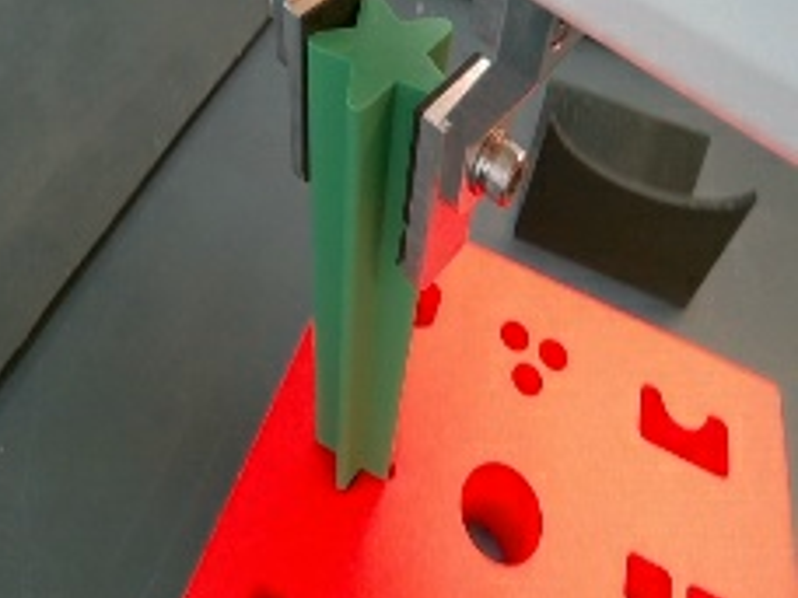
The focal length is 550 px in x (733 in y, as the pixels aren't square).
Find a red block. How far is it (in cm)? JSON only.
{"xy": [533, 571], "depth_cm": 22.3}
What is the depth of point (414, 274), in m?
0.134
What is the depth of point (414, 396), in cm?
26.0
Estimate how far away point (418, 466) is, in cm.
24.3
